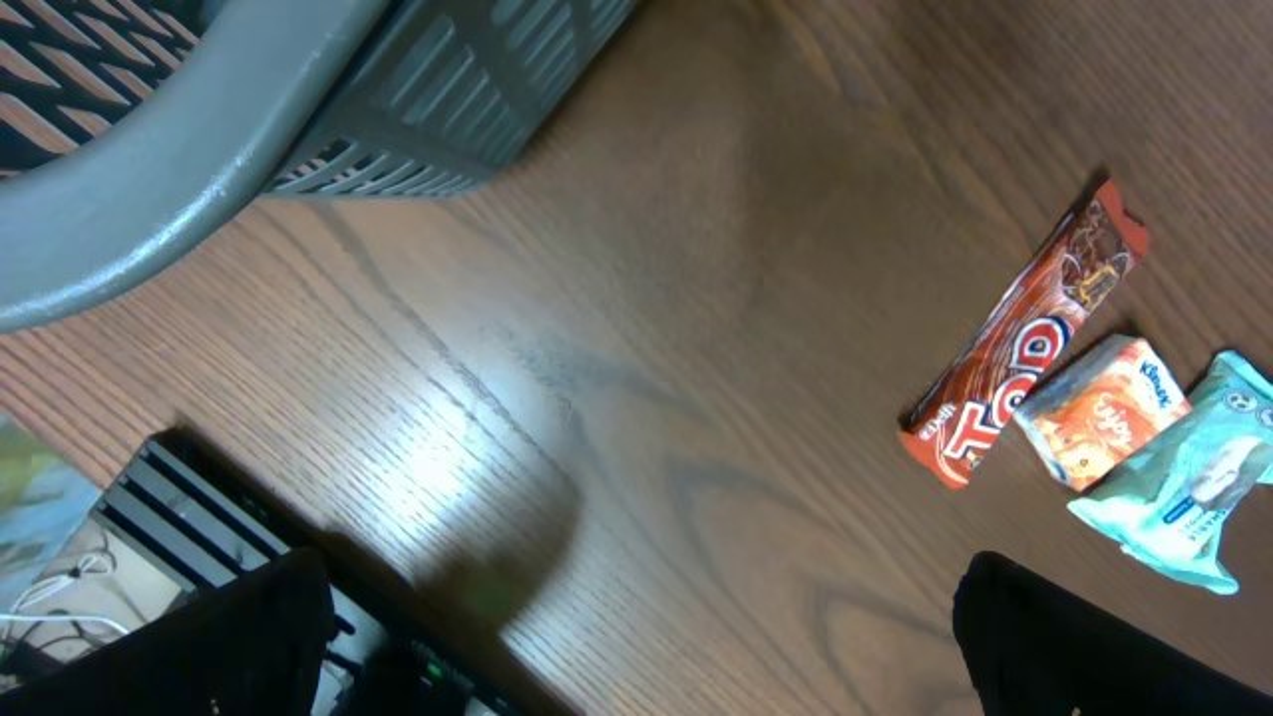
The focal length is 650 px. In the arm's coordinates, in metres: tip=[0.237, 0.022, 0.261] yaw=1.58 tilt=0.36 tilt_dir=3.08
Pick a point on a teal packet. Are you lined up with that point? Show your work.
Teal packet: at (1164, 498)
Spot straight below the gripper: (626, 371)
Error right in the image ~ 0.283 m
Error up in the image ~ -0.060 m
Image right, in the arm's axes = (cos(yaw), sin(yaw)) = (cos(1.58), sin(1.58)) = (-0.009, 1.000)
Image up, in the arm's axes = (-sin(yaw), cos(yaw)) = (-1.000, -0.009)
Move = error right * image right + error up * image up = 0.283 * (-0.009, 1.000) + (-0.060) * (-1.000, -0.009) = (0.057, 0.284) m
Goal = tip + move = (0.237, 0.022) + (0.057, 0.284) = (0.294, 0.306) m
Length of the move = sqrt(0.057**2 + 0.284**2) = 0.290 m
Lined up (within 0.02 m)? 0.290 >= 0.02, so no
